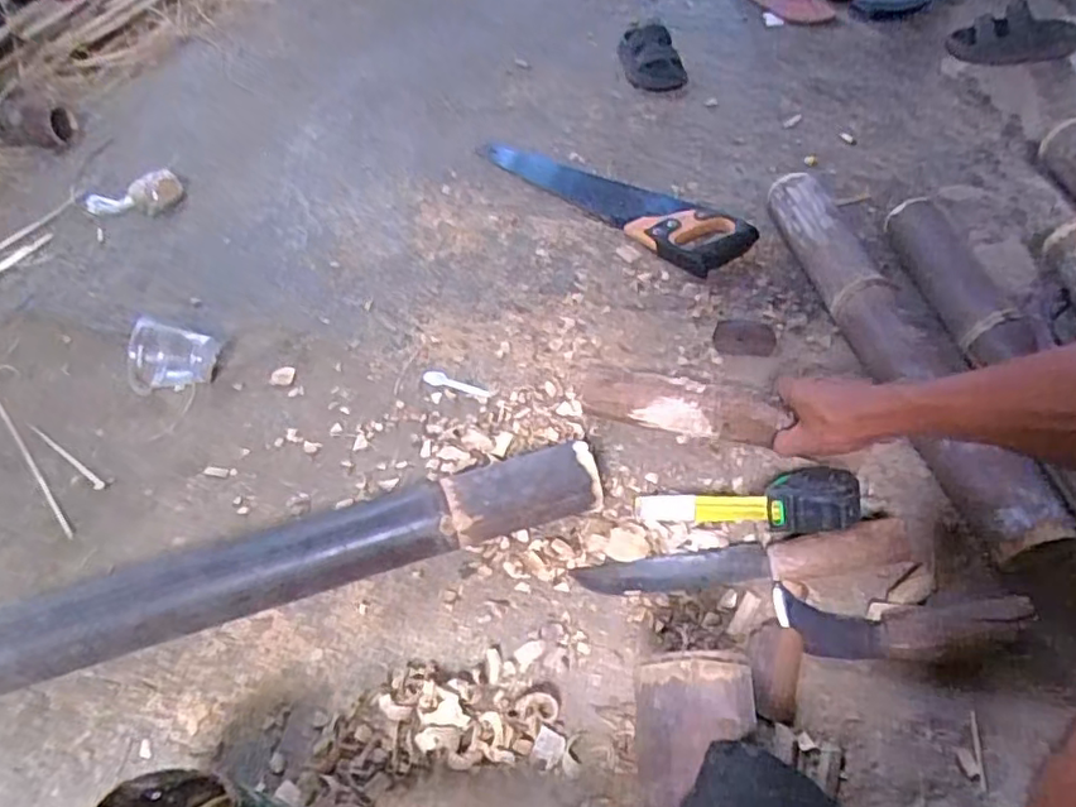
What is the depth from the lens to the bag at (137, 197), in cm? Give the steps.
Opposite edges: (90, 214), (183, 180)
True span across the view ≈ 14.4 cm
Span in pixels = sqrt((183 - 90)^2 + (214 - 180)^2) = 99 px
Focal length ≈ 710 px
Distance from the camera = focal length * true span / span in pixels = 710 * 14.4 / 99 = 103.3 cm
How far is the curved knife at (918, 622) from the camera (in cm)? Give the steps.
Opposite edges: (775, 619), (1024, 629)
True span across the view ≈ 20.8 cm
Span in pixels = sqrt((1024 - 775)^2 + (629 - 619)^2) = 249 px
Distance from the camera = focal length * true span / span in pixels = 710 * 20.8 / 249 = 59.3 cm
